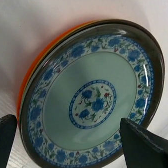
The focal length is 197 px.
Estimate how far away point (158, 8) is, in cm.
19.2
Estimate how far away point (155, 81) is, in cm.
20.3
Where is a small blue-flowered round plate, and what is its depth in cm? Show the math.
Pixel: (92, 97)
Opposite edges: (33, 159), (149, 32)
Size in the image = sqrt((149 - 33)**2 + (159 - 32)**2) = 172 px
Actual size ~ 15.1 cm
Depth = focal length * actual size / size in the image = 197 * 15.1 / 172 = 17.3 cm
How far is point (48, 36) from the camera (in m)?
0.156
